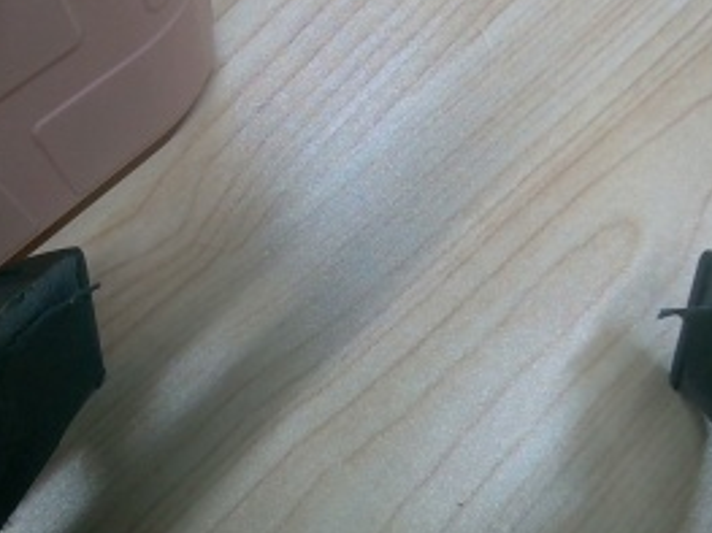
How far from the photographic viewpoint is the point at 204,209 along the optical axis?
0.353ft

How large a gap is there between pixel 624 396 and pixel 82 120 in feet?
0.317

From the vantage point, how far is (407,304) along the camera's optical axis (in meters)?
0.102

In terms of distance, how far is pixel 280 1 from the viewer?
12.9cm

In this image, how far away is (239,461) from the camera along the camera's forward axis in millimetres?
90

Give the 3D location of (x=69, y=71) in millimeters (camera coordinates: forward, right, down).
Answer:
(82, -40, -27)

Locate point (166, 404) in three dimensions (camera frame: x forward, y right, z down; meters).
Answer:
(0.093, -0.031, 0.022)

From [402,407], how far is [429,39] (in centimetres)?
7.8

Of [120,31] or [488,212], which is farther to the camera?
[488,212]

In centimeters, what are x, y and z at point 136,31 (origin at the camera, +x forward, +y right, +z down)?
(8.8, -3.3, -3.6)

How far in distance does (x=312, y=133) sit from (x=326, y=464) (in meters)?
0.062

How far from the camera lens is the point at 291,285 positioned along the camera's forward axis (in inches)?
4.02

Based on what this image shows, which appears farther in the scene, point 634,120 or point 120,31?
point 634,120

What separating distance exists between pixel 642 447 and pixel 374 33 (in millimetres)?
94

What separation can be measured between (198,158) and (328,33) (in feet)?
0.131

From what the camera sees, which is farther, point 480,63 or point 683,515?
point 480,63

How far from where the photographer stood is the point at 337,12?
128 millimetres

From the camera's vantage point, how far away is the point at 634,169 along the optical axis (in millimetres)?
114

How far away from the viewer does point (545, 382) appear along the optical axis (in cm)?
9.7

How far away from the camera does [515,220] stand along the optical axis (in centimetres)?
10.9

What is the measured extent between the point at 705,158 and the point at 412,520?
0.290 feet
